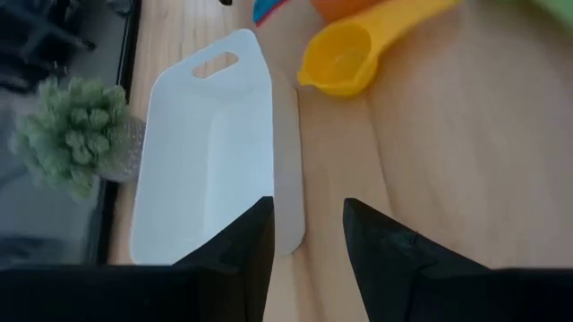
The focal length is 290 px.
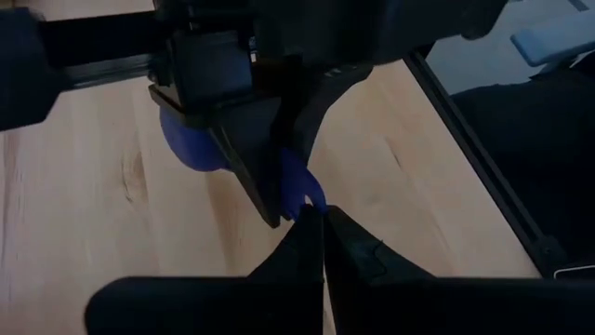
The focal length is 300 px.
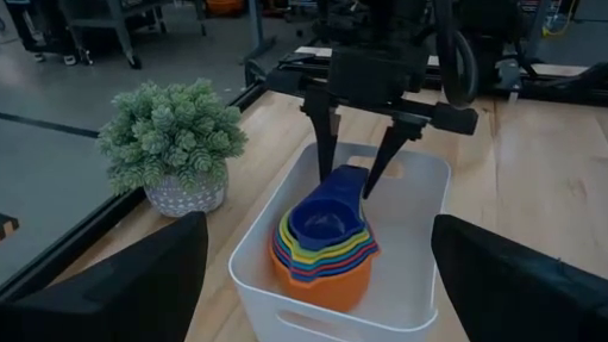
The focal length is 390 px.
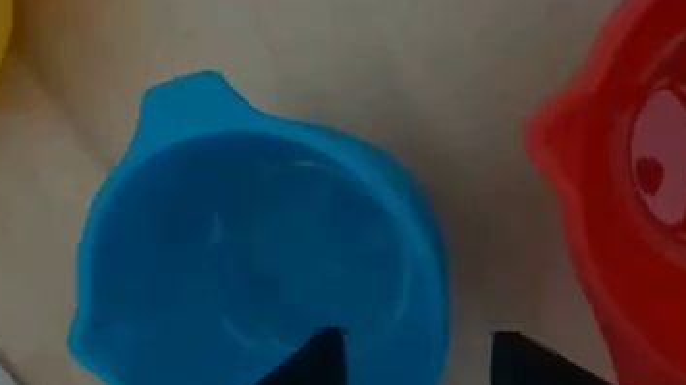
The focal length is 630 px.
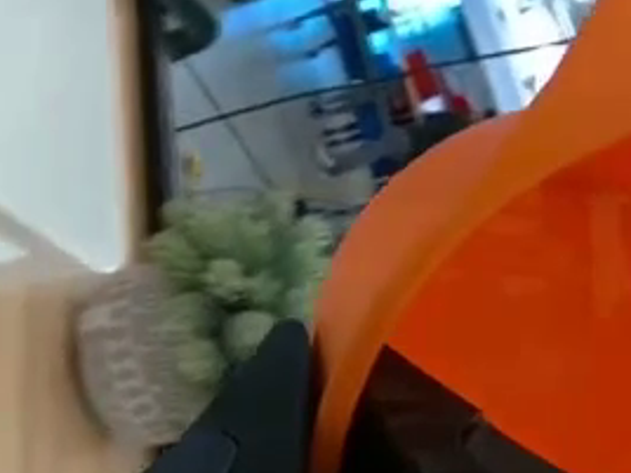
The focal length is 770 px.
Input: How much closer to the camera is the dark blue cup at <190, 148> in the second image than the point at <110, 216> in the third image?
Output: 272 mm.
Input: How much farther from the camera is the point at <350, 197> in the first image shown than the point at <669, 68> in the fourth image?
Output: 124 mm.
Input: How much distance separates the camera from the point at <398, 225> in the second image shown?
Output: 212 mm.
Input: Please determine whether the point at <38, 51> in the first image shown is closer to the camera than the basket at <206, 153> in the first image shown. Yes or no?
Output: No.
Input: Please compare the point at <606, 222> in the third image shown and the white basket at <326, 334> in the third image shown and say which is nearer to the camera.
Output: The white basket at <326, 334> in the third image shown.
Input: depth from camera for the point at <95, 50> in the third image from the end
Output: 3445 mm.
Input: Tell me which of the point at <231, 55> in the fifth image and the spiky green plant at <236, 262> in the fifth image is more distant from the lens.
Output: The point at <231, 55> in the fifth image.
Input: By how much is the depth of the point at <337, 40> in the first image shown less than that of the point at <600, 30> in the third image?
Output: 3106 mm.
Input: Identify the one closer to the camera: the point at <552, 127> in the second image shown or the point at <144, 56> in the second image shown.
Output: The point at <144, 56> in the second image shown.
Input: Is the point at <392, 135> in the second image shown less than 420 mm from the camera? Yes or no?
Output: Yes.
